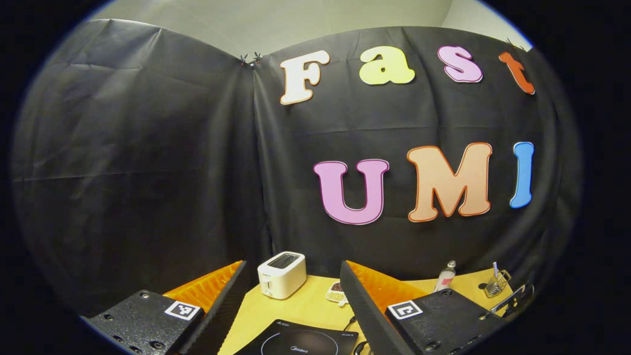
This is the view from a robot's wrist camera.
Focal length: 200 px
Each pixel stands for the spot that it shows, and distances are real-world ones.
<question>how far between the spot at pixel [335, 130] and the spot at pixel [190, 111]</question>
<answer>585 millimeters</answer>
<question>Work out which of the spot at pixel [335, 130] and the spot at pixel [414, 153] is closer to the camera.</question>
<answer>the spot at pixel [414, 153]</answer>
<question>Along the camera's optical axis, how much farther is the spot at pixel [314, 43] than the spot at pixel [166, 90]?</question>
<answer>324 millimeters</answer>
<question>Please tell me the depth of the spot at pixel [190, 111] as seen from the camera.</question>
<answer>580 millimeters</answer>
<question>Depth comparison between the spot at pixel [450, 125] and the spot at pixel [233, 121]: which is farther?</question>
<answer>the spot at pixel [233, 121]</answer>
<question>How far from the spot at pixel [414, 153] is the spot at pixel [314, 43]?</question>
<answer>802 millimeters</answer>
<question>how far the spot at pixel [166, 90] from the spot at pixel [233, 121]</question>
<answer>370 millimeters</answer>
